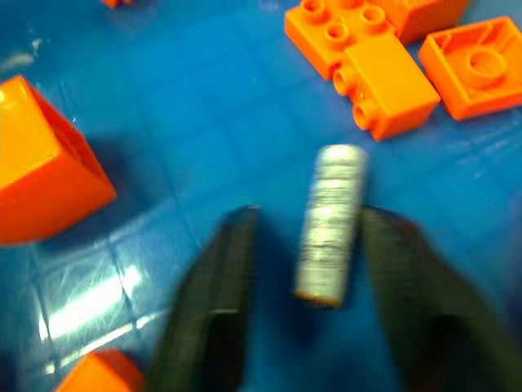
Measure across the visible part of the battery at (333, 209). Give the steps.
Real span ≈ 5.2 cm
Edges: (317, 303), (345, 143)
Span in pixels = √((345 − 317)² + (303 − 143)²) = 162 px
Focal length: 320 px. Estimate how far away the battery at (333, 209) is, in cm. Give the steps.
Distance from the camera = focal length × real span ÷ span in pixels = 320 × 5.2 ÷ 162 = 10.3 cm
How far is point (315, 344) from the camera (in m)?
0.09
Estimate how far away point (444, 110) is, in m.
0.12
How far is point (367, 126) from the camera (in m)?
0.12
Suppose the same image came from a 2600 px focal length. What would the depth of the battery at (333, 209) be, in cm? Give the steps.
Distance from the camera = focal length × real span ÷ span in pixels = 2600 × 5.2 ÷ 162 = 83.5 cm
